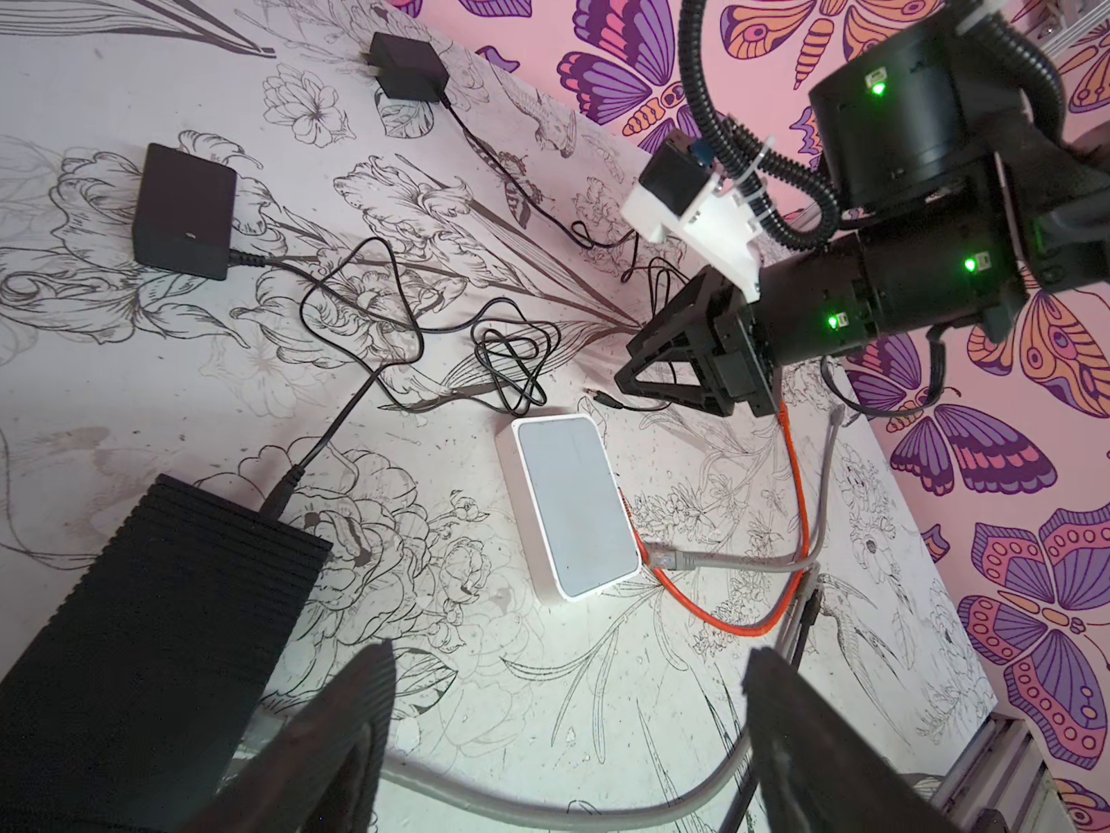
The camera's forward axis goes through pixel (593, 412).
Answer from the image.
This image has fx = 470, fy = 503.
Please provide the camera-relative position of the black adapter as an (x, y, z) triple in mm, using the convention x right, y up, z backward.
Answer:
(-177, 85, -214)
